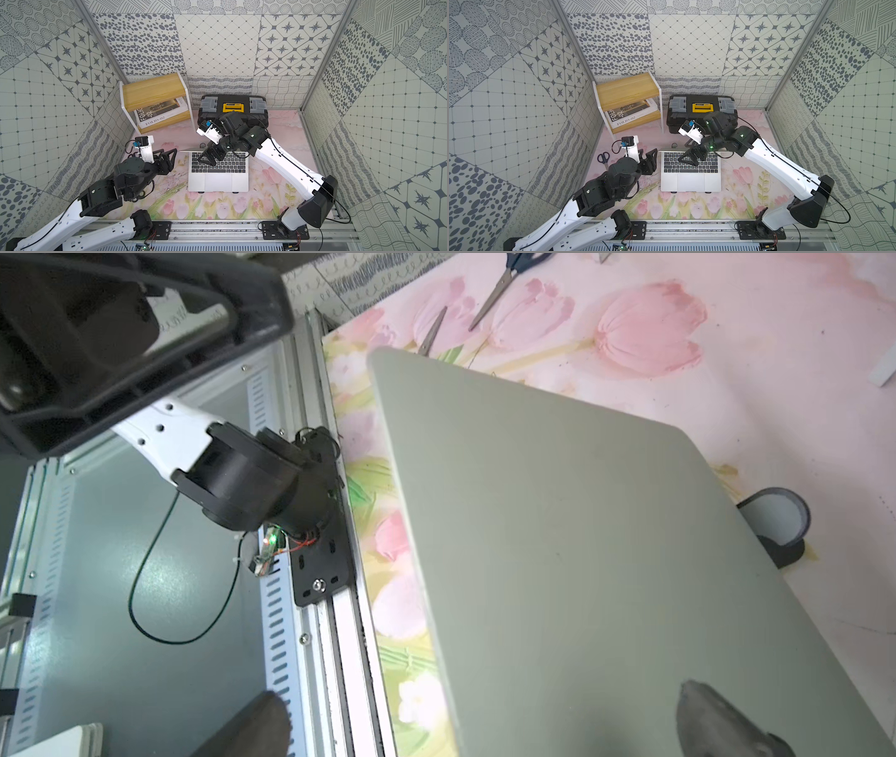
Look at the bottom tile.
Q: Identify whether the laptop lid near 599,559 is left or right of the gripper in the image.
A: right
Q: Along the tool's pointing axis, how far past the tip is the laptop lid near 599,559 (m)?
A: 0.05 m
